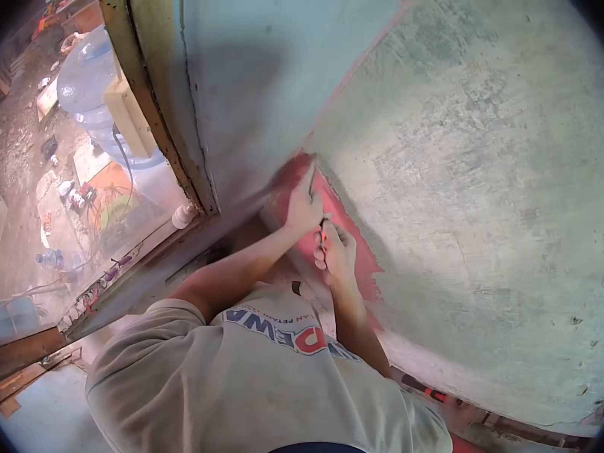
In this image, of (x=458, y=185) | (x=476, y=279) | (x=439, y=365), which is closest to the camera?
(x=458, y=185)

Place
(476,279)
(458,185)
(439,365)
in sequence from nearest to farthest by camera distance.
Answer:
1. (458,185)
2. (476,279)
3. (439,365)

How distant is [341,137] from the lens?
1.420 feet

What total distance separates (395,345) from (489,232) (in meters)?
0.736

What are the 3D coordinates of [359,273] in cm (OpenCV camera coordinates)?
(18.7, 15.1, 72.5)

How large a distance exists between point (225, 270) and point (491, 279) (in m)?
0.472

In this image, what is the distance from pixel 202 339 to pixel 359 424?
182 mm

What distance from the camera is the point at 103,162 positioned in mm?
764

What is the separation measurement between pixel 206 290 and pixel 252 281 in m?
0.093

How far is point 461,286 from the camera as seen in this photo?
366 millimetres

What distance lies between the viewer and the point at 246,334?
0.243m

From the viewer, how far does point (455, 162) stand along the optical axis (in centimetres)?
26.5

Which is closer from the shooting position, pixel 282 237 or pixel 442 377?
pixel 282 237

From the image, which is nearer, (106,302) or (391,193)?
(391,193)

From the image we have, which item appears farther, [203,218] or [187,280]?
[203,218]

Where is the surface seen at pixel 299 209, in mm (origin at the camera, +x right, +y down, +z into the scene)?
(-5, -33, 464)

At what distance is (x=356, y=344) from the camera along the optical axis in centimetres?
40.7

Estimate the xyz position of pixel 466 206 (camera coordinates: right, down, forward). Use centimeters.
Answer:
(24.7, -3.2, 28.6)

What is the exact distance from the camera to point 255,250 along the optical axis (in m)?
0.424

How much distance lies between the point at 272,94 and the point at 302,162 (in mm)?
404

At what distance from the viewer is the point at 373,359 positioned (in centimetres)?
40.1

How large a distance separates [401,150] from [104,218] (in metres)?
1.042

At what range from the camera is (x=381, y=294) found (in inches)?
27.03
